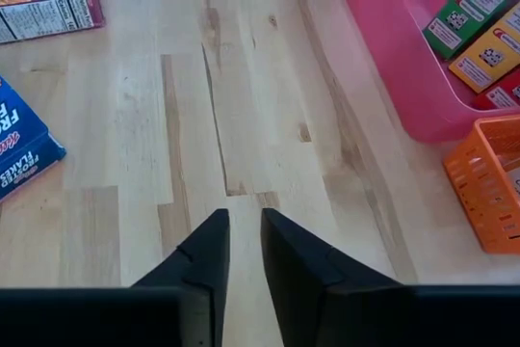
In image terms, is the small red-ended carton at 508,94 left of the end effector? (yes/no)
No.
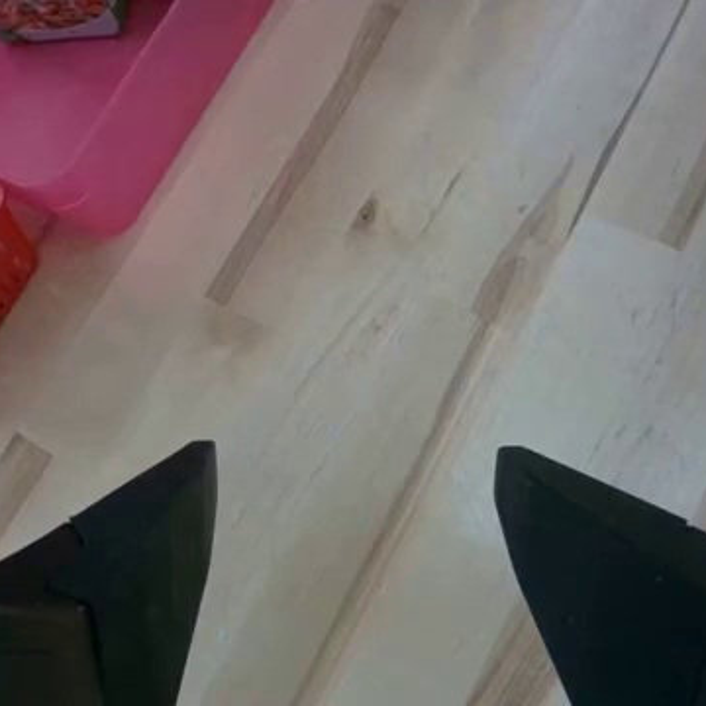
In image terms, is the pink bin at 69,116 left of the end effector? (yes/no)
Yes.
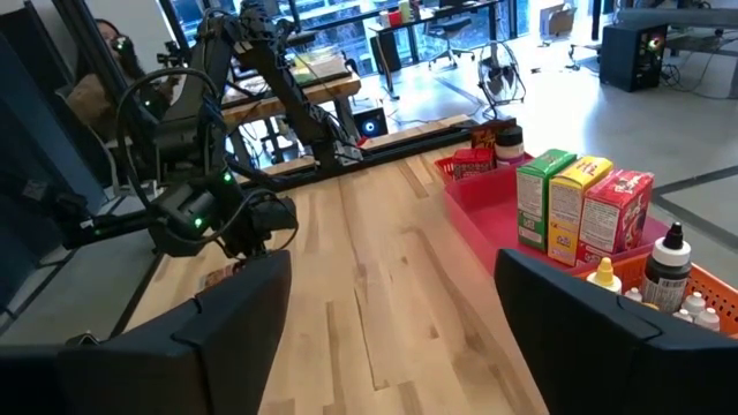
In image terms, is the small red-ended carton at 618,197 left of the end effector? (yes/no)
No.
